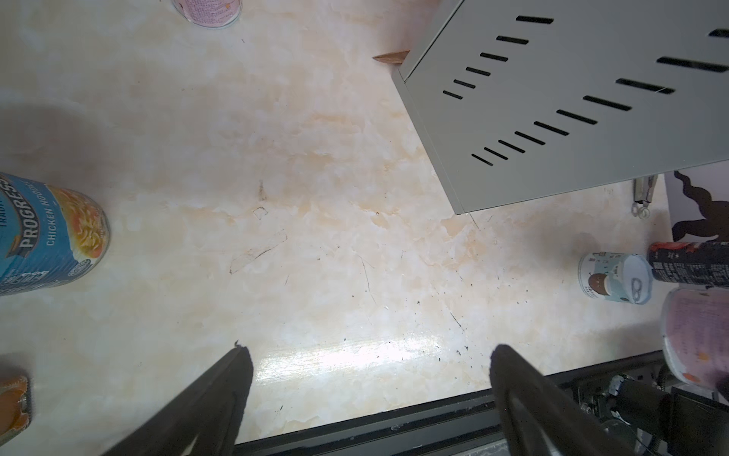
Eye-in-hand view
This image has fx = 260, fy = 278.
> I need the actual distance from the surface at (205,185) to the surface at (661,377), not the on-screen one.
The distance is about 809 mm.
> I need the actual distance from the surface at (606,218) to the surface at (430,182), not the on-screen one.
The distance is about 381 mm.
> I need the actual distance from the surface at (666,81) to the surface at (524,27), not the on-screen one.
The distance is about 98 mm.
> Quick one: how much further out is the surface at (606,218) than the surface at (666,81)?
The gap is 330 mm.
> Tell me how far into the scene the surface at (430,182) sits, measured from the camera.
Roughly 368 mm from the viewpoint.
